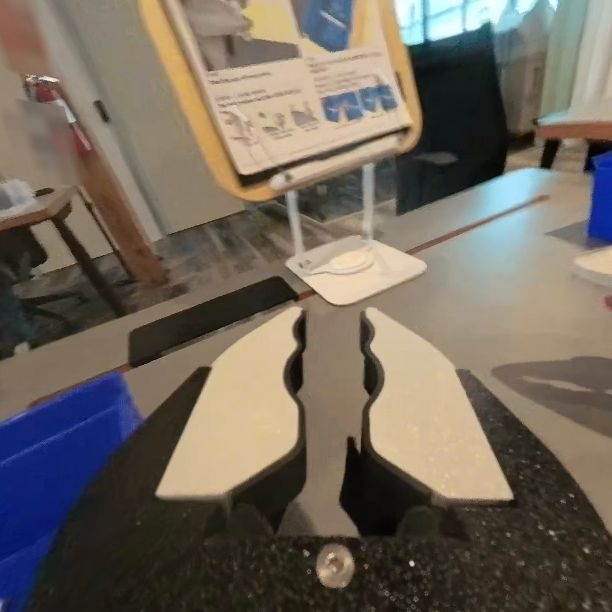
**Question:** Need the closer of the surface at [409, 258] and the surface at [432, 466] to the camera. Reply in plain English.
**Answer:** the surface at [432, 466]

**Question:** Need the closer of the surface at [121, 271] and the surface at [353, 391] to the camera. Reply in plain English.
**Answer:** the surface at [353, 391]

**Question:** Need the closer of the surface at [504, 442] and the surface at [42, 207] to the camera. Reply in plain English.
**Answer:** the surface at [504, 442]

